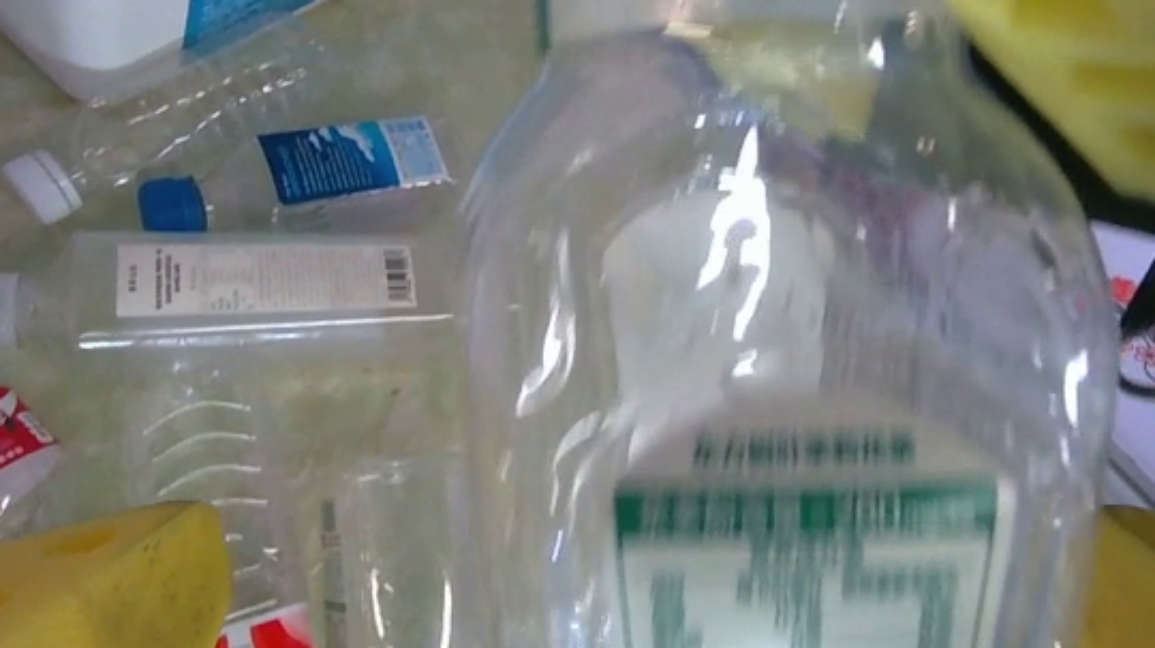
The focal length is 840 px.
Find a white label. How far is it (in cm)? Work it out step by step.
Position in the image: (165, 279)
Opposite edges: (266, 244), (266, 313)
Size in the image = 313 − 244 = 69 px
True size ≈ 3.2 cm
Distance = focal length × true size ÷ size in the image = 840 × 3.2 ÷ 69 = 39.0 cm
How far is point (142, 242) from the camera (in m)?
0.361
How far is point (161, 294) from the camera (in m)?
0.354
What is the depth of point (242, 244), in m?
0.382
